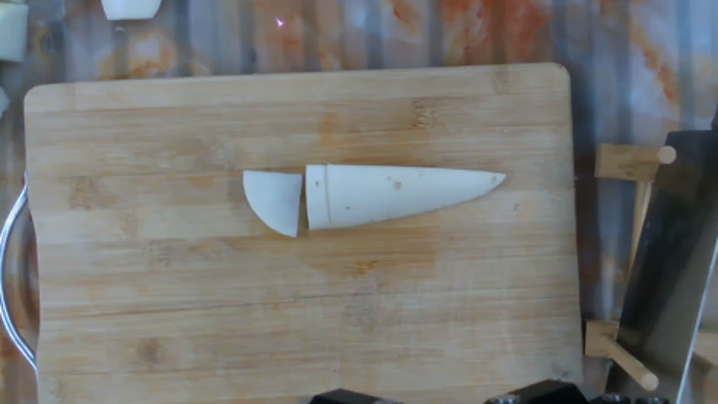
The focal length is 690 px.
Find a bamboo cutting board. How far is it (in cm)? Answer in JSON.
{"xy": [217, 320], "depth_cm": 42.7}
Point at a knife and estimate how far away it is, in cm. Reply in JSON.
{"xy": [695, 179], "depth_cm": 38.4}
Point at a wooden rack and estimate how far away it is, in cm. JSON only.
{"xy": [620, 164], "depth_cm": 43.2}
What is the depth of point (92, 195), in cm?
42.6
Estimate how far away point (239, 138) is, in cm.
42.6
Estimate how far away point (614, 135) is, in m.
0.45
